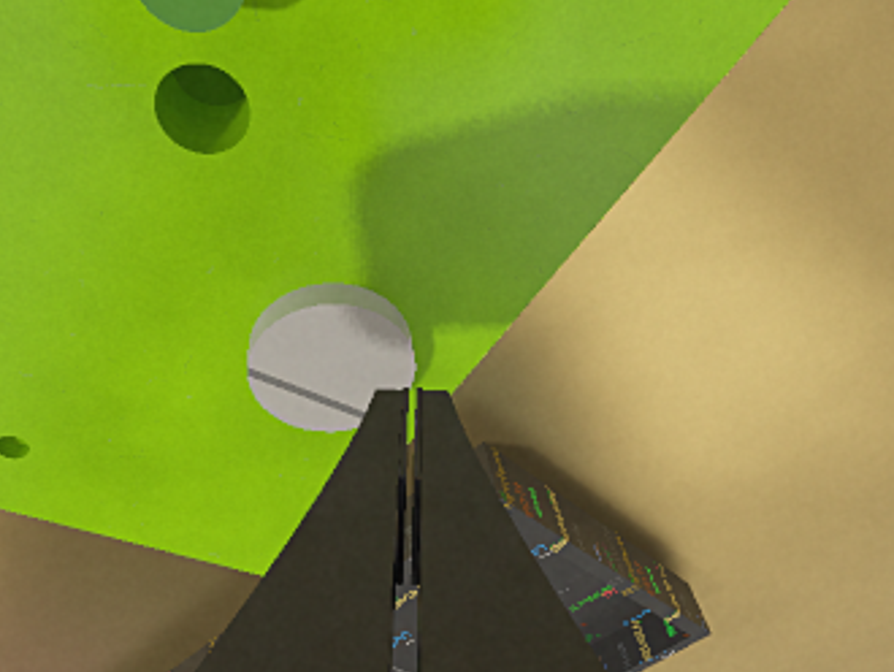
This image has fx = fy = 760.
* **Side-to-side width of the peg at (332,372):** 37 mm
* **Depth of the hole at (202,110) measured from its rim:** 24 mm
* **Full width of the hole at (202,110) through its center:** 17 mm
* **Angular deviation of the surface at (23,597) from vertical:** 90 deg
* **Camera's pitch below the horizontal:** 51 deg
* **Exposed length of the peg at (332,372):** 8 mm
